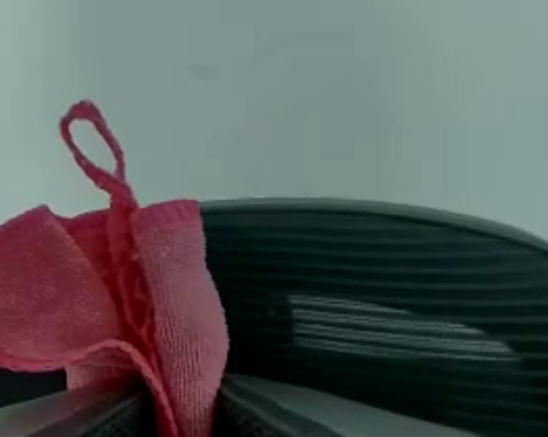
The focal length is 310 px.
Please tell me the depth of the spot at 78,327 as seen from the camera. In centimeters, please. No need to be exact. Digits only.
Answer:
8
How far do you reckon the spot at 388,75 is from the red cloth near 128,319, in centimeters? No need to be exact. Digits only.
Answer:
20
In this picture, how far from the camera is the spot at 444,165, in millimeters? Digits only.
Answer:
202
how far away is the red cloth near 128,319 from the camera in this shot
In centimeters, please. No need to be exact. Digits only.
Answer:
9
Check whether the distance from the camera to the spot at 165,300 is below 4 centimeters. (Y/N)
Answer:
N
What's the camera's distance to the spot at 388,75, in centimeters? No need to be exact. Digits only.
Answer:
19
